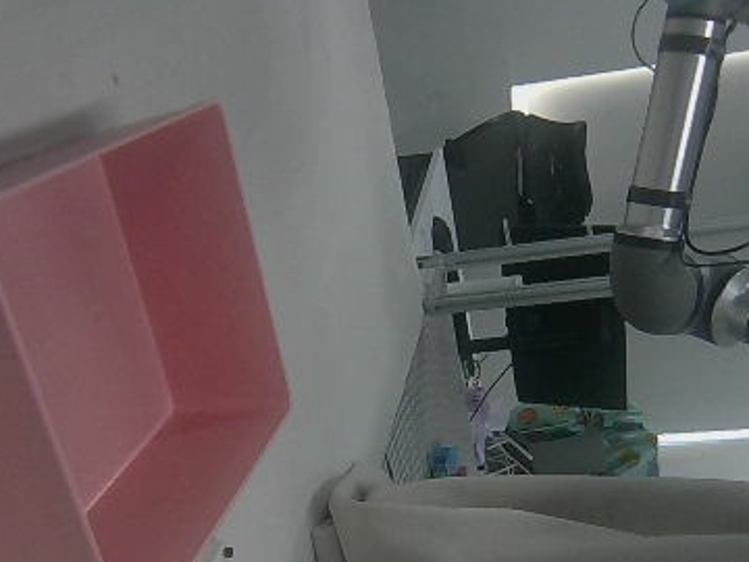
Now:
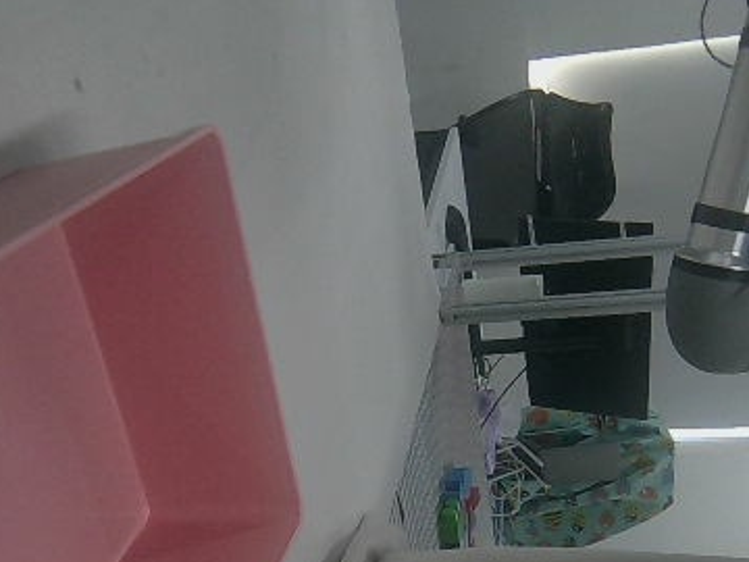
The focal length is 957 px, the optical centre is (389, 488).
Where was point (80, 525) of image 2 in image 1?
[123, 403]
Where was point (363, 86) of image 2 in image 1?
[344, 98]
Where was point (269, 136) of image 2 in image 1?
[262, 131]
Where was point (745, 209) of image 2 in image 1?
[671, 188]
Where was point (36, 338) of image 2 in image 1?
[90, 258]
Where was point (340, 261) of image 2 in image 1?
[326, 242]
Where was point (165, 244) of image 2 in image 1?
[183, 190]
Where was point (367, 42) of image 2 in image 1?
[347, 61]
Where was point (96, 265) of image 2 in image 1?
[132, 209]
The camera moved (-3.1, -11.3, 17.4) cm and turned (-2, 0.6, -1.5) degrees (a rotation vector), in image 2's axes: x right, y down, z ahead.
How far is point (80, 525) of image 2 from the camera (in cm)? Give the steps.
Match in image 1: (123, 403)
Lens distortion: small
With the camera's turn undone = (123, 403) rotated by (2, -0.6, 1.5) degrees = (114, 362)
Parallax in y = 362 - 525 = -163 px
Pixels from centre = 362 - 488 = -126 px
Depth = (focal length * move down - pixels from centre * move ahead) / parallax = (957 * (-11.3) - (-126) * 17.4) / (-163) = (-10814.1 - (-2192.4)) / (-163) = -8621.7 / (-163) = 52.9 cm
